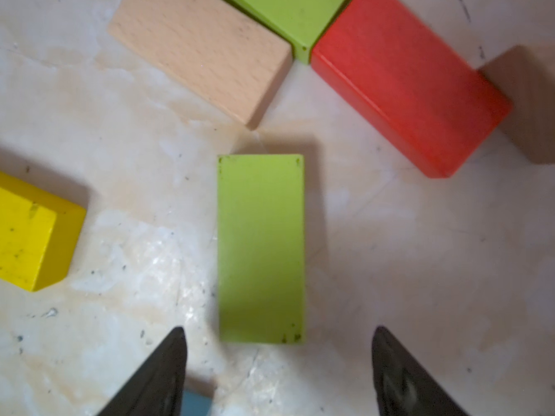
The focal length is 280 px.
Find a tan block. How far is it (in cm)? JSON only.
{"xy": [229, 59], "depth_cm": 9.6}
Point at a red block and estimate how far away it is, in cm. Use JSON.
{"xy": [384, 61], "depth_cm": 9.2}
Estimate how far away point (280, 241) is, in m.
0.096
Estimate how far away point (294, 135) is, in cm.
10.9
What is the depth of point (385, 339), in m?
0.092
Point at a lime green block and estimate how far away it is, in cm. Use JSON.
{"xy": [260, 182], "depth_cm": 9.6}
